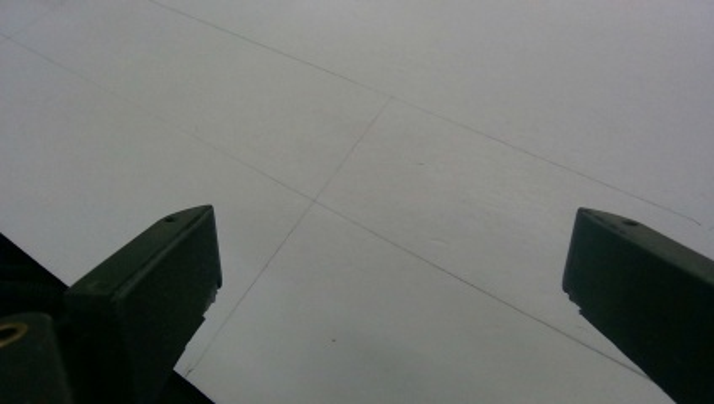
<question>Point <73, 113> is less than 11 centimeters from camera, true? Return JSON.</question>
<answer>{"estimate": false}</answer>
<question>I'd like the distance from the camera to point <527, 332>. (Unit: centimeters) Return JSON.</question>
<answer>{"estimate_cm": 17.3}</answer>
<question>Quick one: depth of point <218, 216> in centimeters? Return JSON.</question>
<answer>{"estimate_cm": 21.1}</answer>
<question>Depth reading at point <682, 167> in centimeters? Return JSON.</question>
<answer>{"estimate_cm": 20.9}</answer>
<question>is the camera less than 40 centimeters away from point <595, 19>
Return JSON.</question>
<answer>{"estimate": true}</answer>
